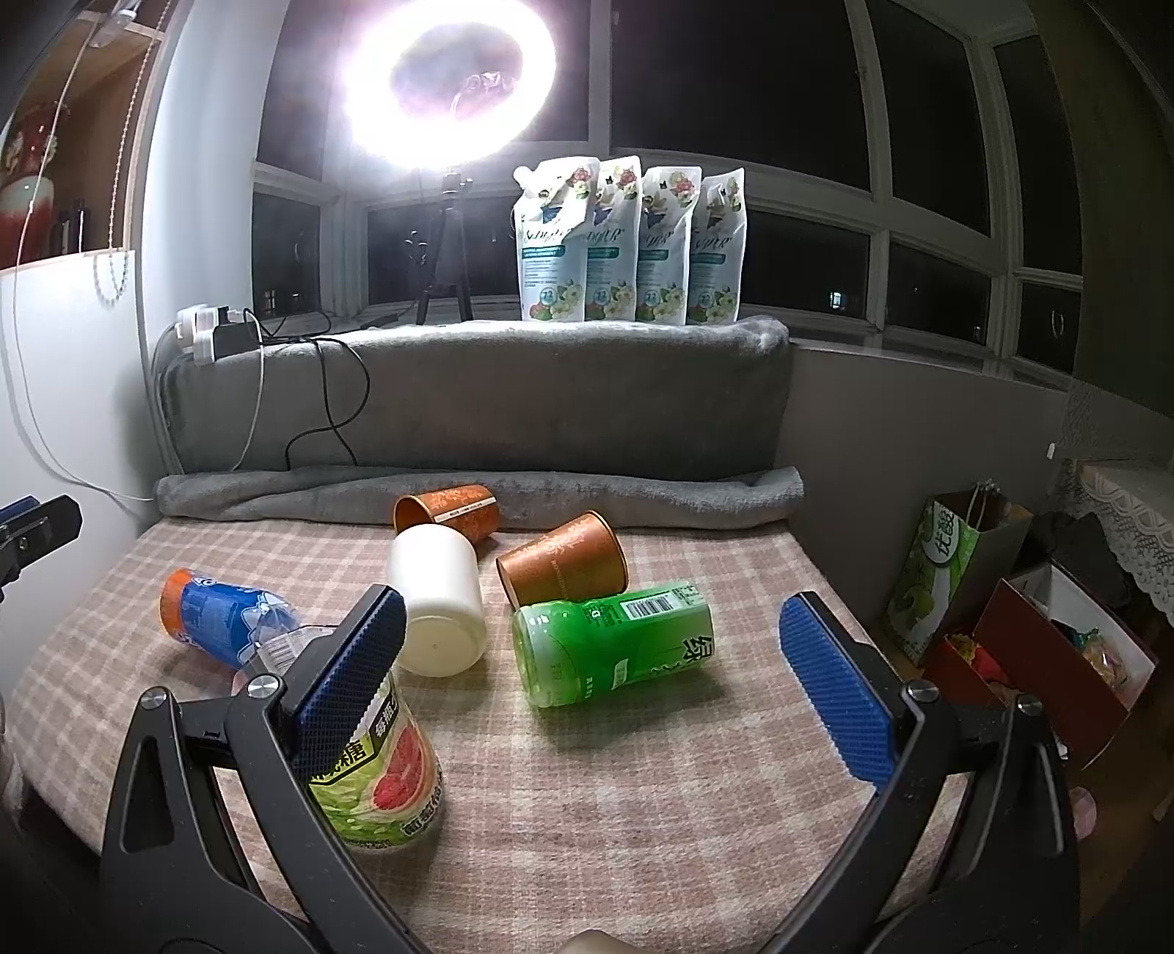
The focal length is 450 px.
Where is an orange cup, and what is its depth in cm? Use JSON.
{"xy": [563, 560], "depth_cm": 31.5}
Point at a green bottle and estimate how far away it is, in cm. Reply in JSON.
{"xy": [613, 643], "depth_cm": 24.0}
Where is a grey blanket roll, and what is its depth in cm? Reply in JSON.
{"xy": [587, 499], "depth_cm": 43.8}
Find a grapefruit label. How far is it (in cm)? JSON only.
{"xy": [382, 771], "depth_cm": 13.4}
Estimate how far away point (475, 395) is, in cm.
44.7
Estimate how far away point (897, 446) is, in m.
0.490
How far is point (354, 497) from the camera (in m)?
0.435
